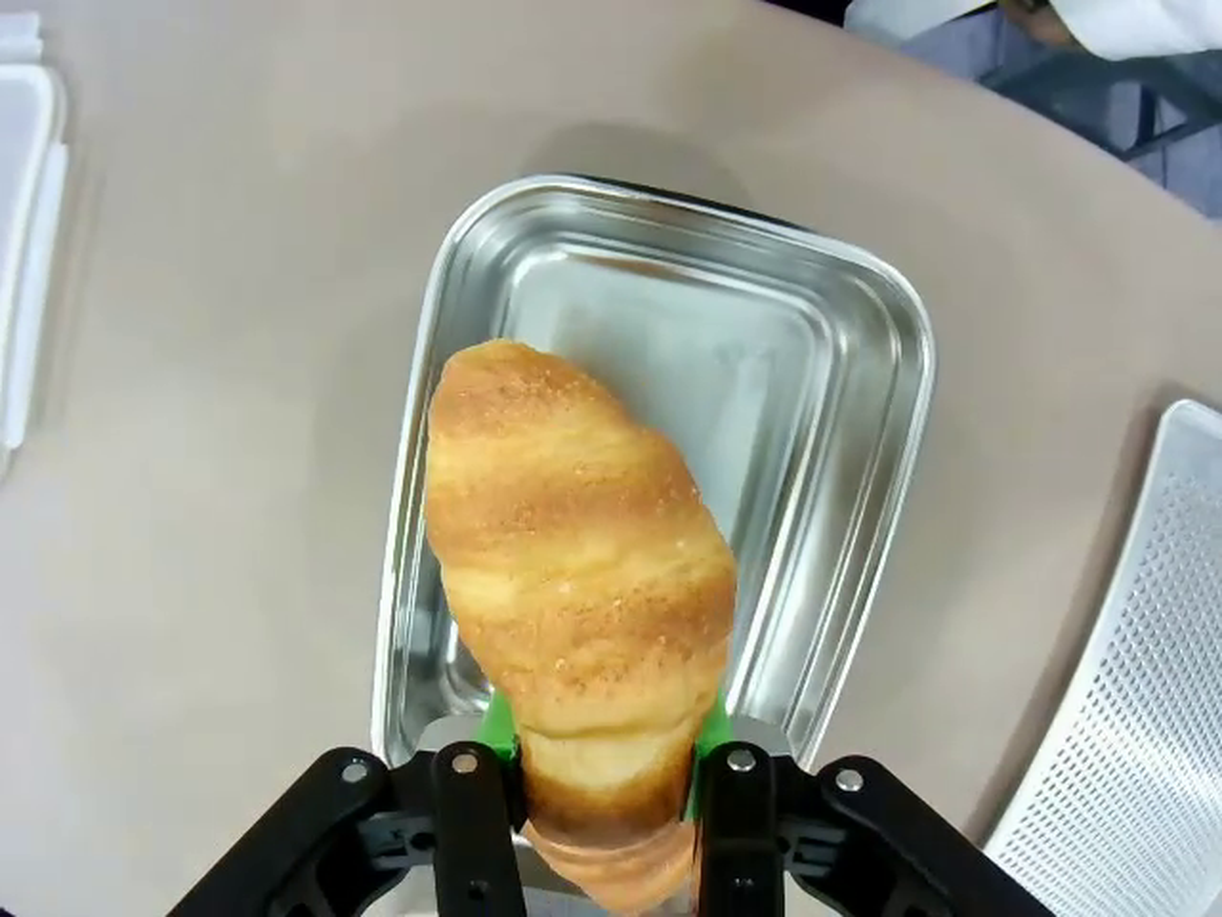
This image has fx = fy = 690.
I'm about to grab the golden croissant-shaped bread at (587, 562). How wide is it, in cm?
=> ~4.6cm
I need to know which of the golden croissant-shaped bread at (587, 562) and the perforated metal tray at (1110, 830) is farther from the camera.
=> the perforated metal tray
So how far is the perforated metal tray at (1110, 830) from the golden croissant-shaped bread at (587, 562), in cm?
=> ~38.1cm
